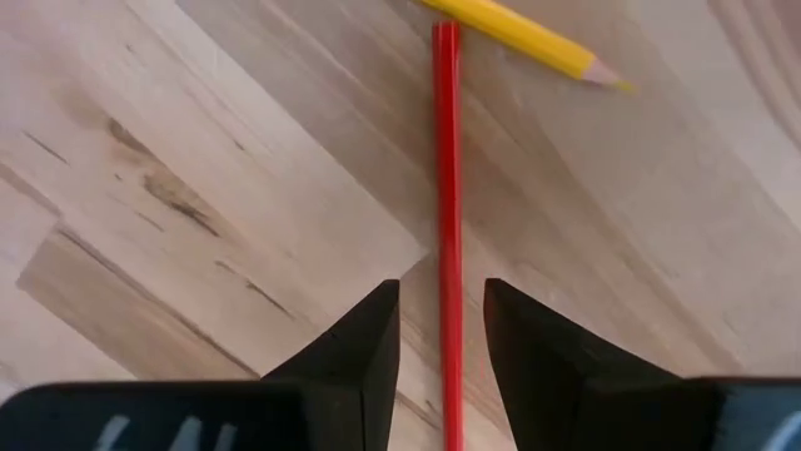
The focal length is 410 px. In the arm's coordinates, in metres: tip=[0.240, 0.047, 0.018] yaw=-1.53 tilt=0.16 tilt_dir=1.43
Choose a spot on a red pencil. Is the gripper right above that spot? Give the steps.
Red pencil: pixel (447, 188)
Where the gripper would land: (453, 257)
Offset right in the image ~ -0.003 m
Offset up in the image ~ 0.023 m
Image right, in the arm's axes = (cos(yaw), sin(yaw)) = (cos(-1.53), sin(-1.53)) = (0.041, -0.999)
Image up, in the arm's axes = (-sin(yaw), cos(yaw)) = (0.999, 0.041)
Move = offset right * image right + offset up * image up = -0.003 * (0.041, -0.999) + 0.023 * (0.999, 0.041) = (0.023, 0.004) m
New position = tip + move = (0.240, 0.047) + (0.023, 0.004) = (0.263, 0.051) m
Length of the move = sqrt(0.023**2 + 0.004**2) = 0.023 m
Lined up (within 0.02 m)? 0.023 >= 0.02, so no
